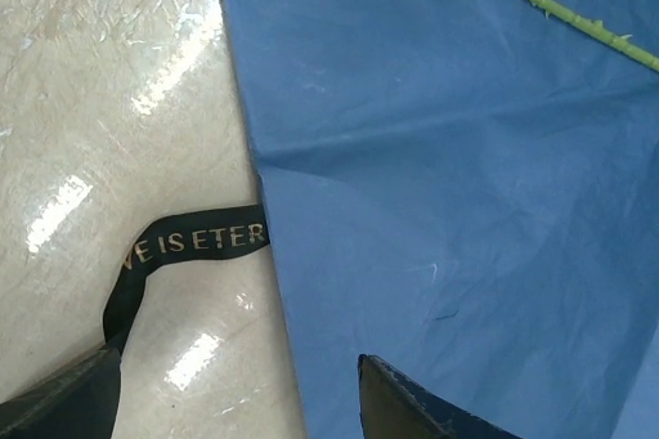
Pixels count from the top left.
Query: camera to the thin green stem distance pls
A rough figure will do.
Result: 25 centimeters
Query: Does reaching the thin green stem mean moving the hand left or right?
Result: right
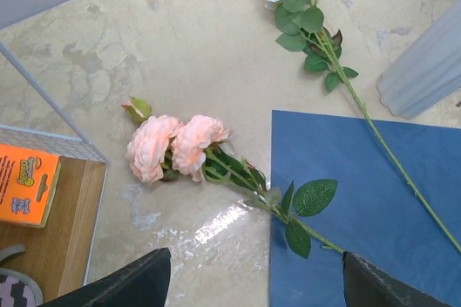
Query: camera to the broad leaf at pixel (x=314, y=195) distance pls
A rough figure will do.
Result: 35 centimeters
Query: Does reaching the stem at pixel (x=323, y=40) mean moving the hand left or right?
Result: right
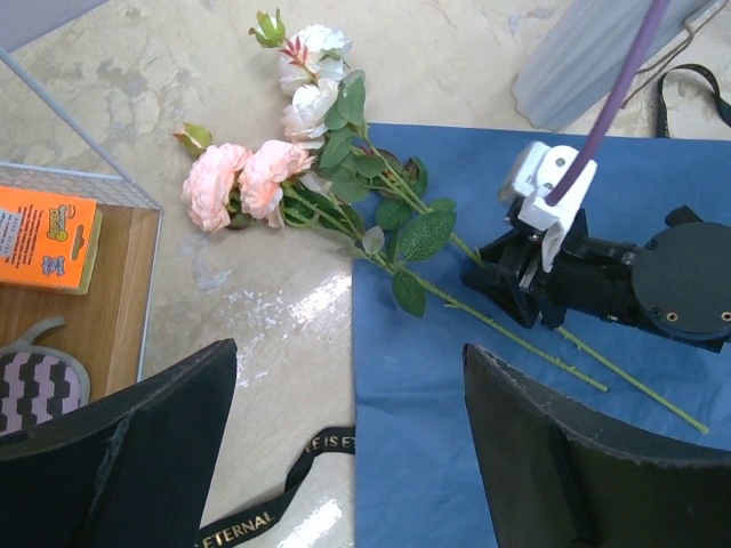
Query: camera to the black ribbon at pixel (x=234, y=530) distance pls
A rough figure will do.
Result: 37 centimeters
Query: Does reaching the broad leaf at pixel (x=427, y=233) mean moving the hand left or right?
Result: right
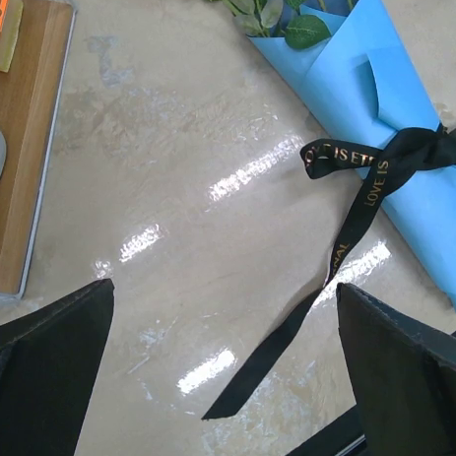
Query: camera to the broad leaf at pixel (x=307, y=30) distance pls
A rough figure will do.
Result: 33 centimeters
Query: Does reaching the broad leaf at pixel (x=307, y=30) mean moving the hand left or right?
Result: right
